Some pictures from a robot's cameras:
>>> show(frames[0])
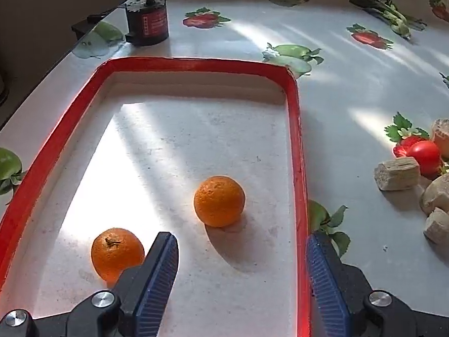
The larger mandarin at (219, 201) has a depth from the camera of 200 millimetres.
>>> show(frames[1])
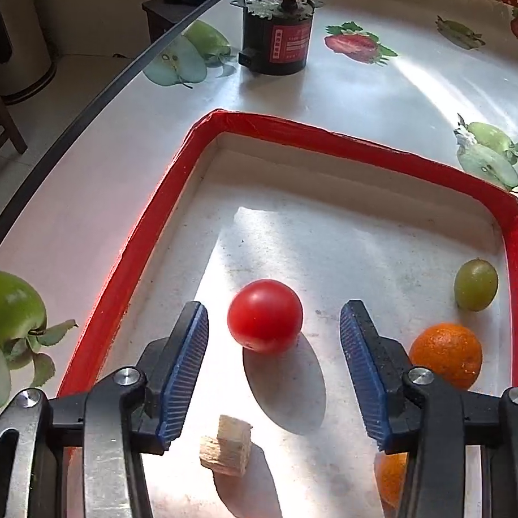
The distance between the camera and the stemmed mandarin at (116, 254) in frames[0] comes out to 167 millimetres.
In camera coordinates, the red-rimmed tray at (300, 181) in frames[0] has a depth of 216 millimetres.
